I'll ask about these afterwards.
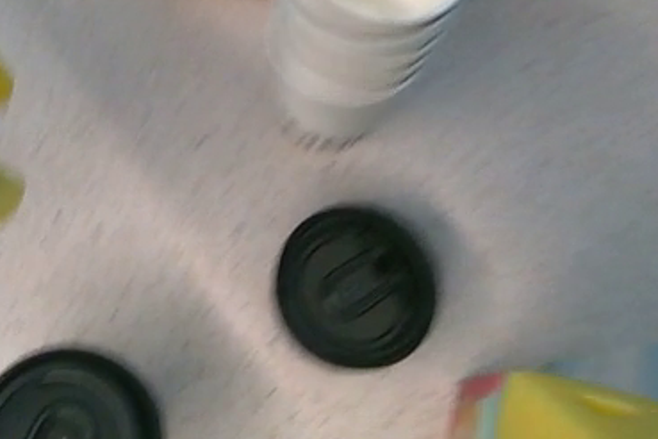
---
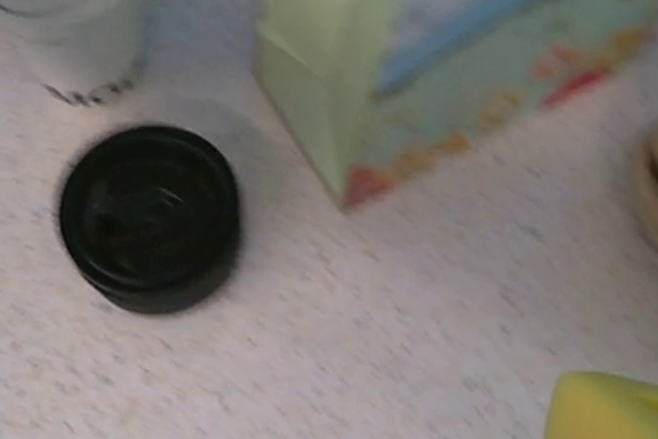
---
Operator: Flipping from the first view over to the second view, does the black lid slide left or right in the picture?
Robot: left
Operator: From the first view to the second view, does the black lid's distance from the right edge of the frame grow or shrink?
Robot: grow
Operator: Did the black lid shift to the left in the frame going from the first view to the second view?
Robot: yes
